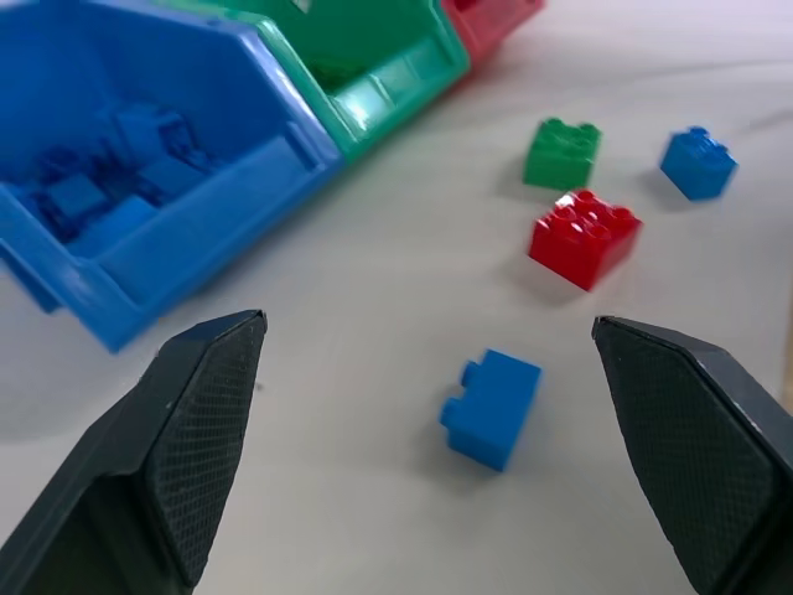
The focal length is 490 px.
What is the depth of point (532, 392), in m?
0.154
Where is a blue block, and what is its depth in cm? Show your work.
Pixel: (483, 422)
Edge pixels: (467, 455), (507, 356)
Size in pixels = √((507 - 467)² + (455 - 356)²) = 107 px
Real size ≈ 3.4 cm
Distance from the camera = focal length · real size / size in pixels = 490 · 3.4 / 107 = 15.6 cm
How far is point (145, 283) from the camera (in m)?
0.168
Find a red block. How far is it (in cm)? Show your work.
Pixel: (587, 234)
Edge pixels: (548, 214), (623, 259)
Size in pixels = √((623 - 548)² + (259 - 214)²) = 87 px
Real size ≈ 3.8 cm
Distance from the camera = focal length · real size / size in pixels = 490 · 3.8 / 87 = 21.4 cm
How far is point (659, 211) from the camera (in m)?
0.236
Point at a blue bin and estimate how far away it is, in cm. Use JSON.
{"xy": [161, 141], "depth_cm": 25.6}
